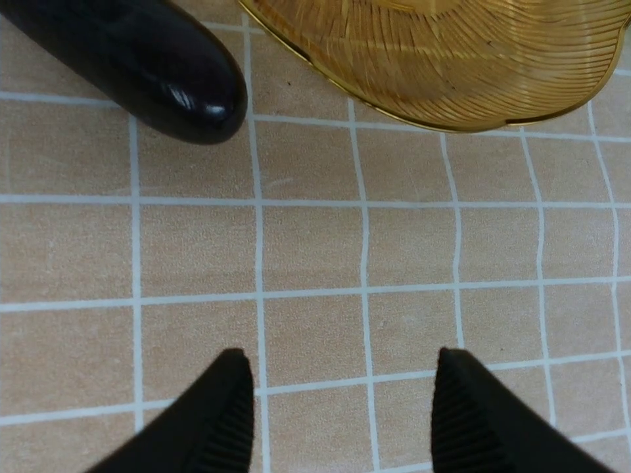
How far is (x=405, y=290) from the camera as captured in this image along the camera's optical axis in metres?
0.272

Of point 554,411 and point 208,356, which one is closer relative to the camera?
point 208,356

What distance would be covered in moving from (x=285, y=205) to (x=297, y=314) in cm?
4.7

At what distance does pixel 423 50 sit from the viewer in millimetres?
293

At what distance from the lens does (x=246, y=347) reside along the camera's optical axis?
0.798ft

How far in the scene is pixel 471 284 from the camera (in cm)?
28.5

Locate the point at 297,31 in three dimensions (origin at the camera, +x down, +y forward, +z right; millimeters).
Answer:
(-89, 261, -8)

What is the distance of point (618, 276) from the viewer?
317 mm

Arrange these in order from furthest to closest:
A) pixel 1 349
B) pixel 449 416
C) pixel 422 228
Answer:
pixel 422 228, pixel 1 349, pixel 449 416

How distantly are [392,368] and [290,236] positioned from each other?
7.5 centimetres

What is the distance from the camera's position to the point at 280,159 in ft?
0.849

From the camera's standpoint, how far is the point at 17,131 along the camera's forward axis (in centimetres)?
22.4

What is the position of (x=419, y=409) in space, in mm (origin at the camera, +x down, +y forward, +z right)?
(79, 267, 47)

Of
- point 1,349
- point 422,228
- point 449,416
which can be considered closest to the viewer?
point 449,416

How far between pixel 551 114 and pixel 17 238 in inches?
9.01

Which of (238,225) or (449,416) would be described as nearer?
(449,416)

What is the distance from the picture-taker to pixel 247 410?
0.354 ft

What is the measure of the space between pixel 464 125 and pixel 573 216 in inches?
3.82

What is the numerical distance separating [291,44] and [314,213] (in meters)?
0.072

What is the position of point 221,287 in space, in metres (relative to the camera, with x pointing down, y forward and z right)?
(0.021, 0.243, -0.038)

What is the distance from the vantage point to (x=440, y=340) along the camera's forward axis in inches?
10.83

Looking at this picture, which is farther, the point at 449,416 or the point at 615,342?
the point at 615,342

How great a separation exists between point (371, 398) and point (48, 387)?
0.423ft
